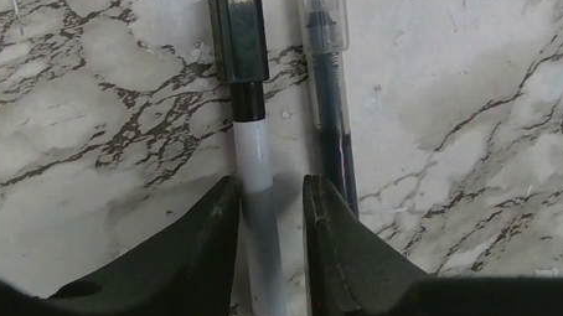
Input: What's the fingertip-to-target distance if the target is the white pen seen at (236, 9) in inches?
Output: 1.9 in
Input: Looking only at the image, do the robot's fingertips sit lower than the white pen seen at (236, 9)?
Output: yes
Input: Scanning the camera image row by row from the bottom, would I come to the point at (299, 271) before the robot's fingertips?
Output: yes
